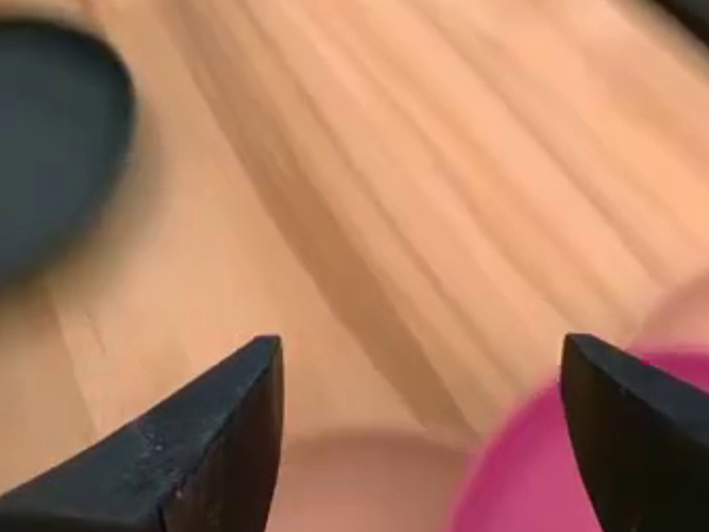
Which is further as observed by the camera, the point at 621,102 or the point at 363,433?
the point at 621,102

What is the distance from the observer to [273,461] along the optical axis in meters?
0.096

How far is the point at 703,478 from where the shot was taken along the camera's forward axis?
0.230 feet

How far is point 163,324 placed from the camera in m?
0.308

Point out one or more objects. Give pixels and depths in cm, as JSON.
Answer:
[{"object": "magenta plate", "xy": [539, 530], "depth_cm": 23.1}]

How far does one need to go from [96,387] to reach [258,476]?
227 millimetres

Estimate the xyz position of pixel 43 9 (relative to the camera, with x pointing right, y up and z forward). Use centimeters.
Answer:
(-19.9, 16.4, 43.3)

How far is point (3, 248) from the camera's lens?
0.326 meters

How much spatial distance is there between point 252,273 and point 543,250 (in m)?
0.138

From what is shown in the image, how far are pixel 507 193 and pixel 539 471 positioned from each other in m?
0.151

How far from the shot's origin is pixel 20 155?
0.358m

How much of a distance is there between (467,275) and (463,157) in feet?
0.241

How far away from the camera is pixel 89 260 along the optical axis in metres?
0.327

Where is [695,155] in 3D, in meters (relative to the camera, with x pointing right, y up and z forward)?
(0.180, 0.059, 0.353)

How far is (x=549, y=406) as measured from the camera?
0.800ft

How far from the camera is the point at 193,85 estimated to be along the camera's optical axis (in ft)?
1.283

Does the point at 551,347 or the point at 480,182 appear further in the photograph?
the point at 480,182

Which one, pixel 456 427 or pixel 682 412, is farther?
pixel 456 427
